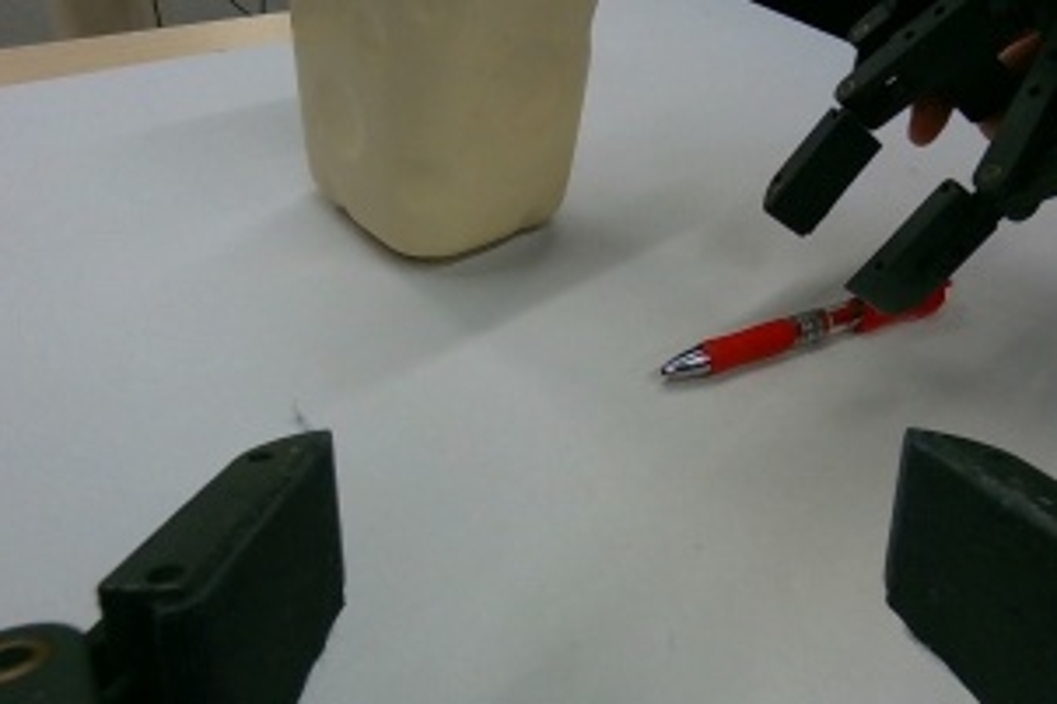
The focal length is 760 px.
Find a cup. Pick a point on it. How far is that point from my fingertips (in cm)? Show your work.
Where the fingertips would meet: at (621, 471), depth ≈ 11.4 cm
Cup: at (449, 120), depth ≈ 23.9 cm
Forward = object depth - fingertip depth = 23.9 - 11.4 = 12.5 cm
Right of the fingertips ≈ -4.3 cm
Down from the fingertips ≈ -10.2 cm
Straight-line distance = sqrt(forward^2 + right^2 + down^2) = sqrt(12.5^2 + (-4.3)^2 + (-10.2)^2) = 16.7 cm
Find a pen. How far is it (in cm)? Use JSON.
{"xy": [768, 341], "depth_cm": 26.4}
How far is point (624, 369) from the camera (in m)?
0.258
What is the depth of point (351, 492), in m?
0.205
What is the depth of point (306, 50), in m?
0.253
